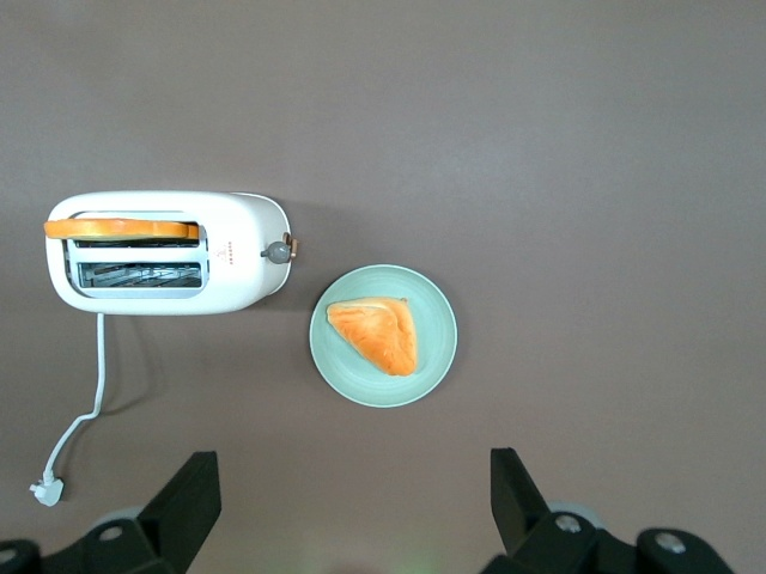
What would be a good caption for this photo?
A toaster holding a slice of bread sits beside a pastry on a round plate.

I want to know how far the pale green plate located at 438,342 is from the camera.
0.641 m.

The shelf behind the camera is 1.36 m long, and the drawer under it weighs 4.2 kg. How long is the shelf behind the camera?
1.36 m

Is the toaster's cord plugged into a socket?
No, the plug is lying loose.

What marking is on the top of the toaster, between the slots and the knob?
Small reddish markings

